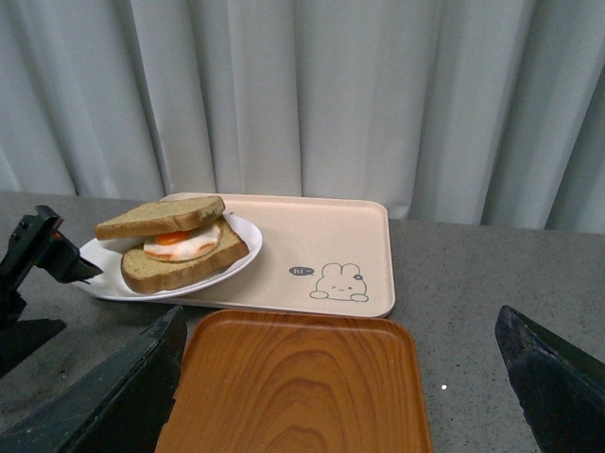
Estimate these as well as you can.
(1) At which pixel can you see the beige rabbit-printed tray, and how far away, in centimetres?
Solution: (321, 236), 54.6 centimetres
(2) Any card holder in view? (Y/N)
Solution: N
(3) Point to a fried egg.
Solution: (185, 243)
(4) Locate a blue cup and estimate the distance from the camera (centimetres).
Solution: The camera can't see the blue cup from here.
